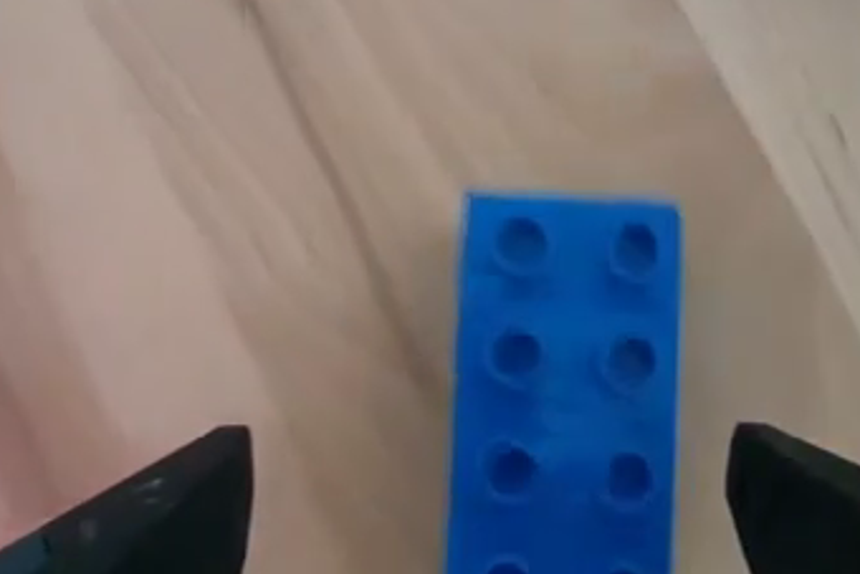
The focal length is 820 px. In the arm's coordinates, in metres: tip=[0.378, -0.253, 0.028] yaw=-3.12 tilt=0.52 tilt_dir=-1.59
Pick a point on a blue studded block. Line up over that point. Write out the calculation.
Blue studded block: pixel (560, 408)
Spot straight below the gripper: (485, 476)
Error right in the picture ~ 0.011 m
Error up in the picture ~ 0.010 m
Picture right, in the arm's axes = (cos(yaw), sin(yaw)) = (cos(-3.12), sin(-3.12)) = (-1.000, -0.022)
Picture up, in the arm's axes = (-sin(yaw), cos(yaw)) = (0.022, -1.000)
Move = error right * picture right + error up * picture up = 0.011 * (-1.000, -0.022) + 0.010 * (0.022, -1.000) = (-0.011, -0.010) m
New position = tip + move = (0.378, -0.253) + (-0.011, -0.010) = (0.367, -0.263) m
Length of the move = sqrt((-0.011)**2 + (-0.010)**2) = 0.015 m
Lined up to begin with (within 0.02 m)? 0.015 < 0.02, so yes
